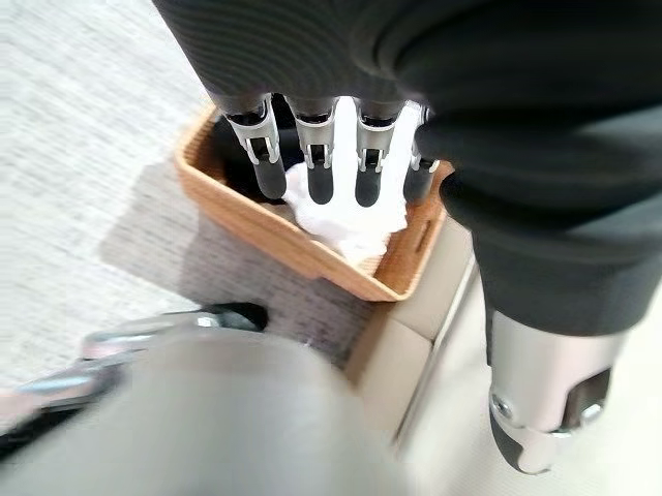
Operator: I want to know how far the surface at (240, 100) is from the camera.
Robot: Depth: 0.099 m.
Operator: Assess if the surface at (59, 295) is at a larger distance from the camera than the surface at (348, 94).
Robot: yes
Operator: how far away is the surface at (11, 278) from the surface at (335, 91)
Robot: Around 0.647 m, point to point.
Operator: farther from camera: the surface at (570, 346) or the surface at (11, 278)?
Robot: It would be the surface at (11, 278).
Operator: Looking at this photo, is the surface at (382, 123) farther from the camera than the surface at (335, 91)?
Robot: yes
